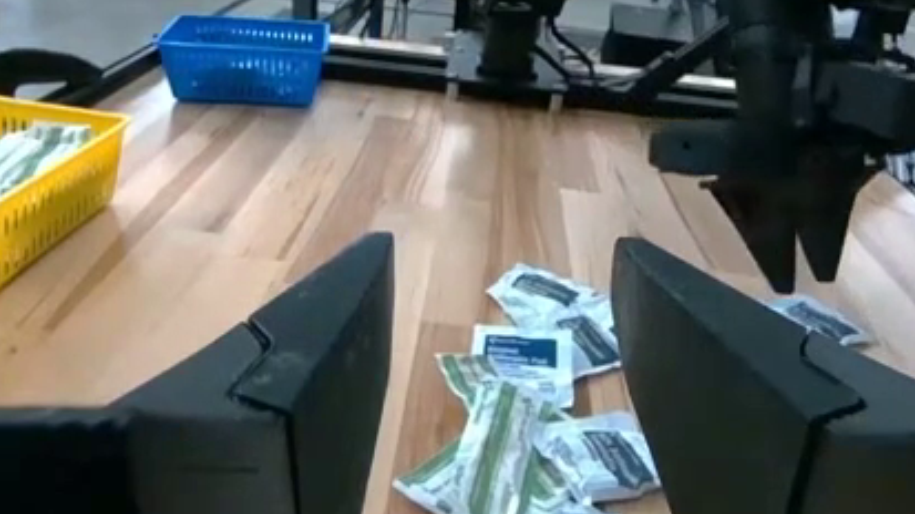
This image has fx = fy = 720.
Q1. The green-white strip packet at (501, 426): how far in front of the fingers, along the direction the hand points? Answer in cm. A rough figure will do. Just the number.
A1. 16

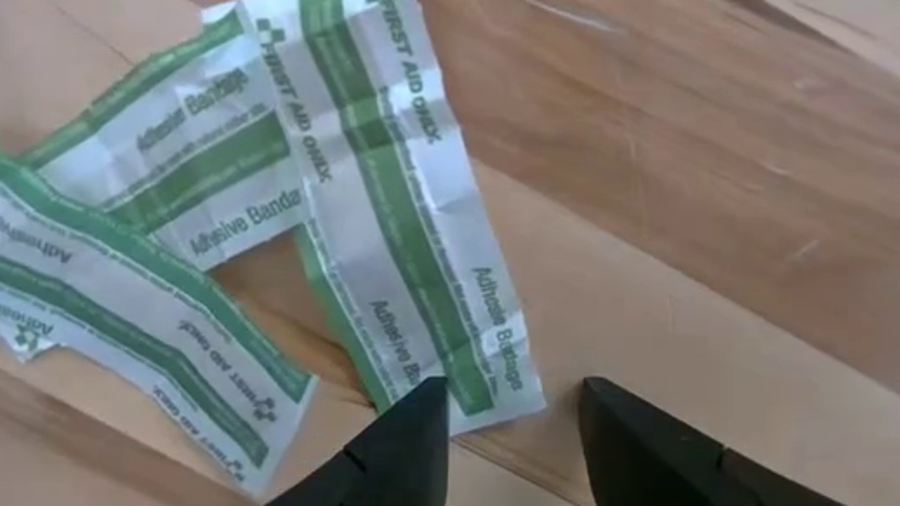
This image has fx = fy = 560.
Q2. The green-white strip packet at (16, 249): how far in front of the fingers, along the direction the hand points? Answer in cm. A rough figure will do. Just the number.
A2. 1

